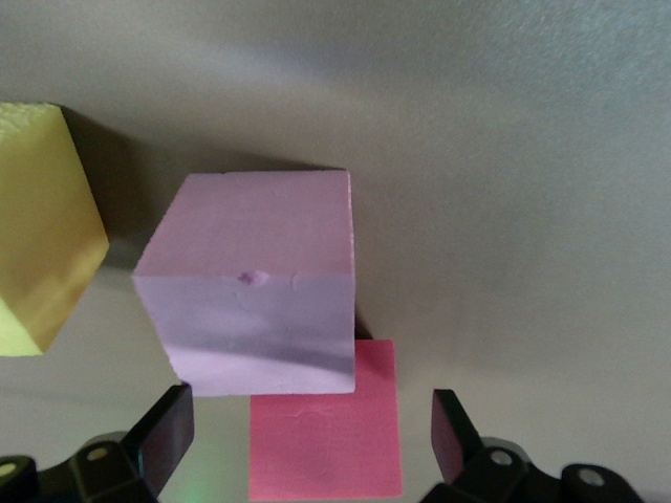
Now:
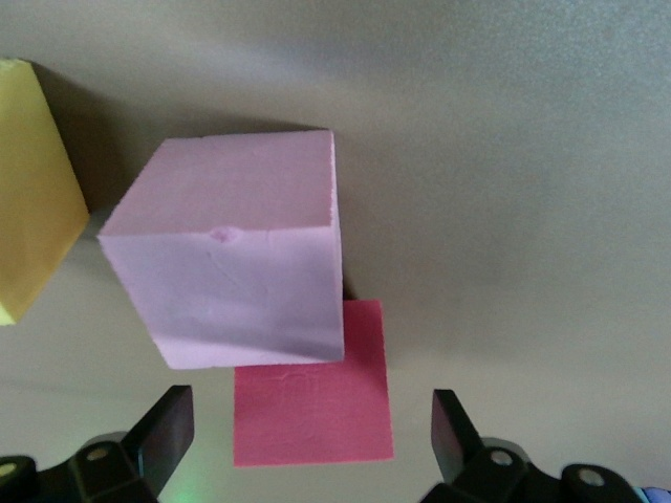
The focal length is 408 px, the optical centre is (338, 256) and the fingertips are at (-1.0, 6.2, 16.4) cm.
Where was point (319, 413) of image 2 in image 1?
[331, 450]
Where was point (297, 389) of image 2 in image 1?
[311, 426]
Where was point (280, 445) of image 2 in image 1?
[294, 481]
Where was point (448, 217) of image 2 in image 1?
[454, 242]
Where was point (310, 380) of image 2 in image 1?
[324, 418]
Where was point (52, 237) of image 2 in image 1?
[78, 269]
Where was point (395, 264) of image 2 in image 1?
[403, 288]
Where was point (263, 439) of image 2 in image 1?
[278, 475]
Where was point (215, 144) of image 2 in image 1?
[237, 181]
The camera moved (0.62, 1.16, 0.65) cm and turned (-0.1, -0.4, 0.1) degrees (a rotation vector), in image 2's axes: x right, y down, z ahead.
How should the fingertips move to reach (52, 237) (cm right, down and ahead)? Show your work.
Same point in image 1: (78, 269)
Lens distortion: small
With the camera's turn undone = (78, 269) rotated by (0.1, 0.4, -0.1) degrees = (82, 269)
Shift in y = 269 - 237 = 32 px
Pixels from centre = 269 - 256 = 13 px
Depth = (focal length * move down - pixels from centre * move ahead) / shift = (408 * 1.16 - 13 * 0.65) / 32 = (473.28 - 8.45) / 32 = 464.83 / 32 = 14.5 cm
Right of the camera = (x - centre x) * depth / focal length = (52 - 338) * 14.5 / 408 = -10.2 cm
Down from the camera = (y - centre y) * depth / focal length = (237 - 256) * 14.5 / 408 = -0.7 cm
From the fingertips = (right, down, depth) - fingertips = (-10.2, -0.7, 14.5) - (-1.0, 6.2, 16.4) = (-9.2, -6.9, -1.9) cm
Between the fingers? no
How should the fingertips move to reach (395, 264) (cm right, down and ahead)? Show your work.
Same point in image 1: (403, 288)
Lens distortion: small
With the camera's turn undone = (403, 288) rotated by (0.1, 0.4, -0.1) degrees = (406, 287)
Shift in y = 287 - 264 = 23 px
Pixels from centre = 287 - 256 = 31 px
Depth = (focal length * move down - pixels from centre * move ahead) / shift = (408 * 1.16 - 31 * 0.65) / 23 = (473.28 - 20.15) / 23 = 453.13 / 23 = 19.7 cm
Right of the camera = (x - centre x) * depth / focal length = (395 - 338) * 19.7 / 408 = 2.8 cm
Down from the camera = (y - centre y) * depth / focal length = (264 - 256) * 19.7 / 408 = 0.4 cm
From the fingertips = (right, down, depth) - fingertips = (2.8, 0.4, 19.7) - (-1.0, 6.2, 16.4) = (3.8, -5.8, 3.3) cm
Between the fingers? no
